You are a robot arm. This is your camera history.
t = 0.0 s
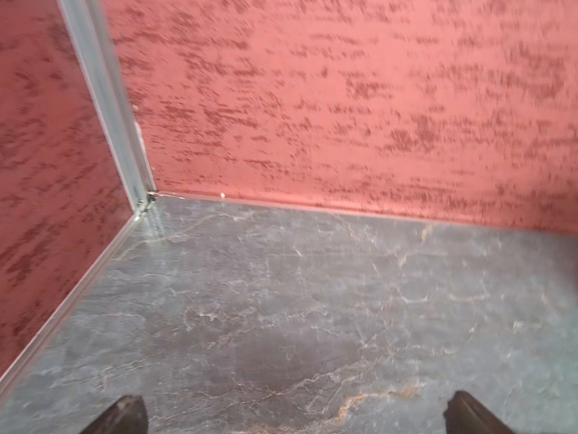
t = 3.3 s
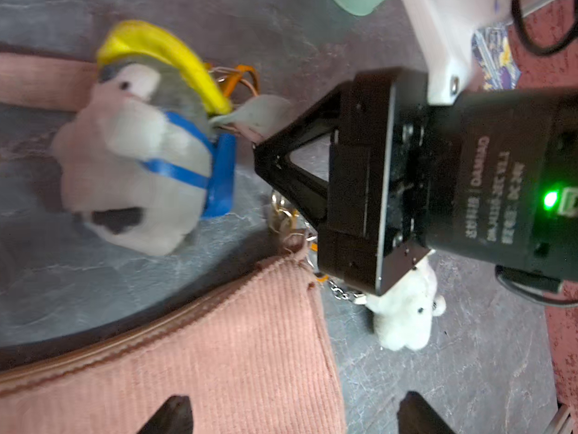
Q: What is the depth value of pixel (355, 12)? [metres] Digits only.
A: 0.299
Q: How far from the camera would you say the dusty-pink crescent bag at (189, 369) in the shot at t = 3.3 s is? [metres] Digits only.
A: 0.152
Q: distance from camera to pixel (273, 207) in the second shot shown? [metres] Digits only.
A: 0.215
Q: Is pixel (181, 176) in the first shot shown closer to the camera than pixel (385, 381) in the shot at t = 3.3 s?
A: nope
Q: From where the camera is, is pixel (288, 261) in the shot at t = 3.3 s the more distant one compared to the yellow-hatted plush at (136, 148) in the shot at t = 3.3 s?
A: yep
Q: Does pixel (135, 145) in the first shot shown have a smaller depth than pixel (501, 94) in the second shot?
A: nope
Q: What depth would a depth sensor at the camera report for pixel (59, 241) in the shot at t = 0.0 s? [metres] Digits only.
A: 0.403
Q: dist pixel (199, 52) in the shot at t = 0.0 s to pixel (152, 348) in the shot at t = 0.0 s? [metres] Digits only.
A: 0.343
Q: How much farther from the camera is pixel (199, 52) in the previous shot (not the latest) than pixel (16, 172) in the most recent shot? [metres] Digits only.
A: 0.284
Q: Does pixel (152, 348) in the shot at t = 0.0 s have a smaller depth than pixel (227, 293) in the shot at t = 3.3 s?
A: nope
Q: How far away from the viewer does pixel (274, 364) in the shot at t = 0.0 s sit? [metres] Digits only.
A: 0.304
